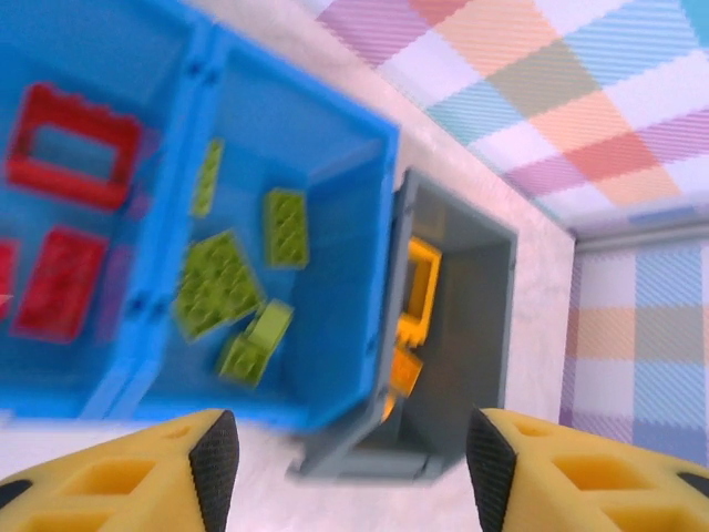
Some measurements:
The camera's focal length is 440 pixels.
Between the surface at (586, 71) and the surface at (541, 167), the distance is 0.18 metres.
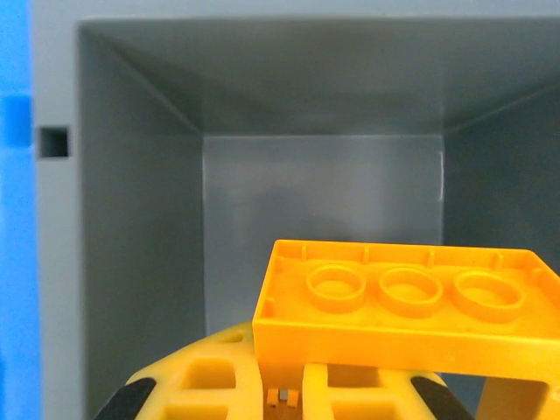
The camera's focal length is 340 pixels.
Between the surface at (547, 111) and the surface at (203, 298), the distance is 0.17 metres.
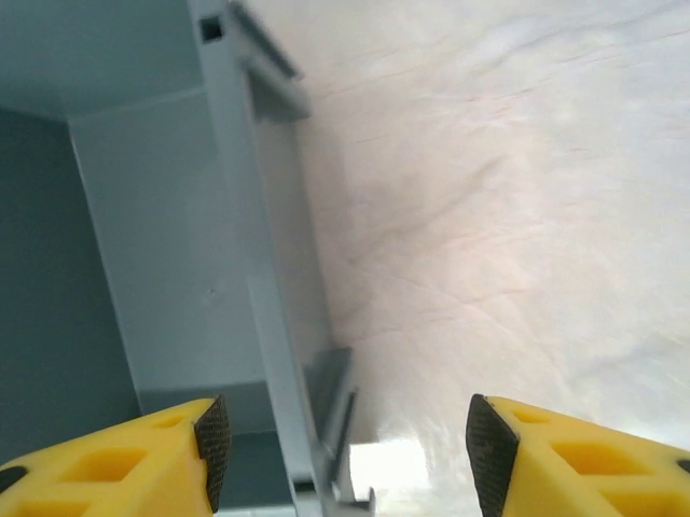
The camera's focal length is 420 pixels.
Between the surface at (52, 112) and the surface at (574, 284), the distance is 0.29 metres.
